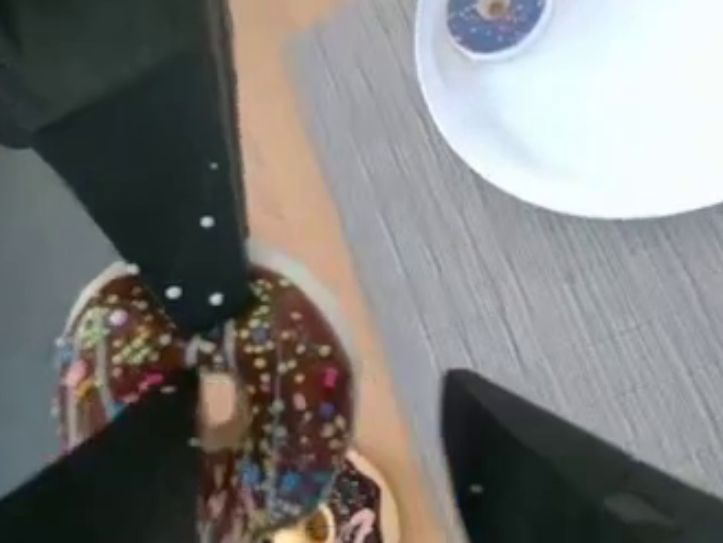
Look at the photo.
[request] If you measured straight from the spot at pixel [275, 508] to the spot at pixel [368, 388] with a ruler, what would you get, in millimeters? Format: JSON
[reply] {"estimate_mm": 256}
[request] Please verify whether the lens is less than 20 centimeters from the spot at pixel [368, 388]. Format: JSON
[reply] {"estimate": false}
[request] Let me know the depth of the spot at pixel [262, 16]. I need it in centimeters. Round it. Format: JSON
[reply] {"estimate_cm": 44}
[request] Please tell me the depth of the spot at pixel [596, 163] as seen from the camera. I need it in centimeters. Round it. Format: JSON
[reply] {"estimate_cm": 33}
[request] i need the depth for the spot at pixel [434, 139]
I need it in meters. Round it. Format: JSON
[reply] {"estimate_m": 0.37}
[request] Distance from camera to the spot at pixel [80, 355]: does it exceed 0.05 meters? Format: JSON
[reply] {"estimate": true}
